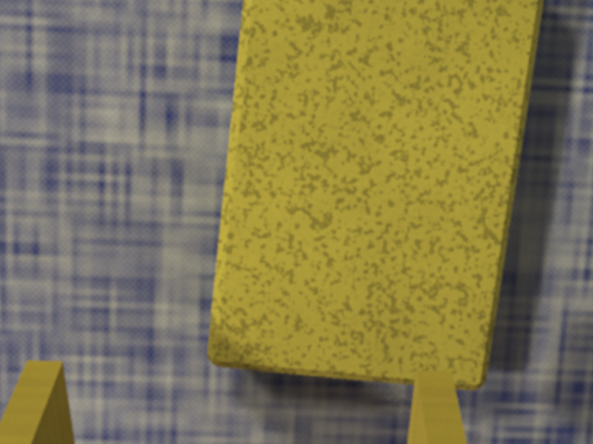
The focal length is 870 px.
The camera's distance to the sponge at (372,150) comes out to 19.7 centimetres.
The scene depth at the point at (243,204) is 19.7 centimetres.
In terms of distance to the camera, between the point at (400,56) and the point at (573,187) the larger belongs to the point at (573,187).
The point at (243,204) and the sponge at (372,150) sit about 3.2 centimetres from each other.
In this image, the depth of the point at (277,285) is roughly 20.0 centimetres.
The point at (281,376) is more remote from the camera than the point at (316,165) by 3.2 centimetres.
